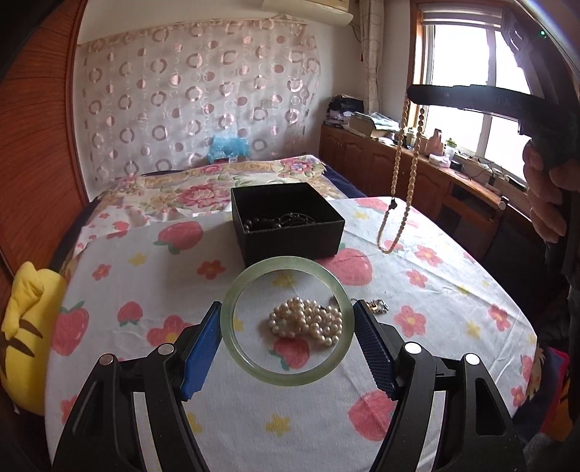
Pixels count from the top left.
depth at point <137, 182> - 107.2 centimeters
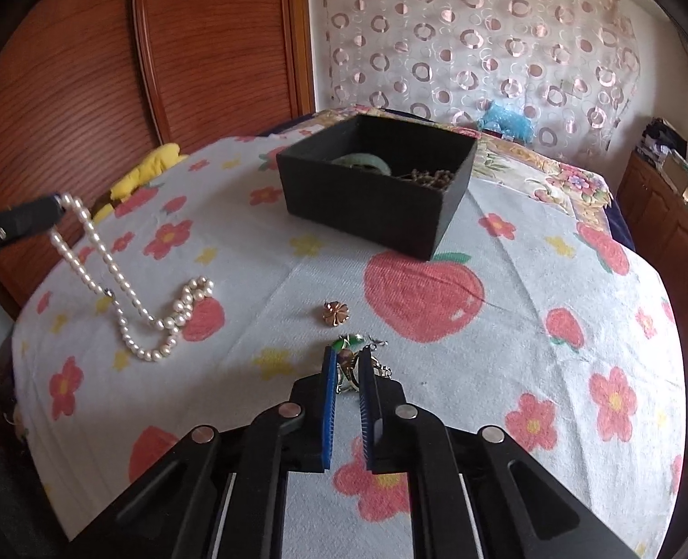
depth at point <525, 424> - 10.9 centimeters
